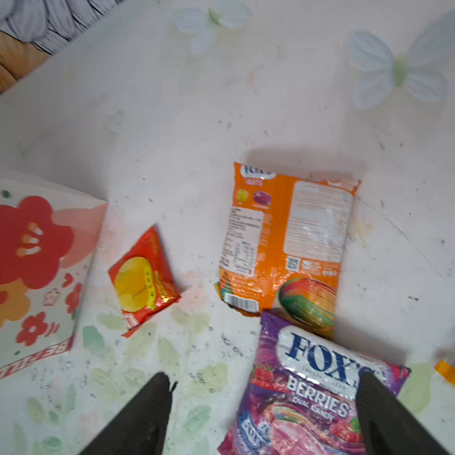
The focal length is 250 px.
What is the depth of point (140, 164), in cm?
34.6
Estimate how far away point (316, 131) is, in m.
0.275
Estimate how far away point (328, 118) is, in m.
0.272
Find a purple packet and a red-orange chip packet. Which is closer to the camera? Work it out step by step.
Purple packet: pixel (296, 414), depth ≈ 22.1 cm
Red-orange chip packet: pixel (141, 278), depth ≈ 30.4 cm
Compare the depths: 22.1 < 30.4
Answer: purple packet
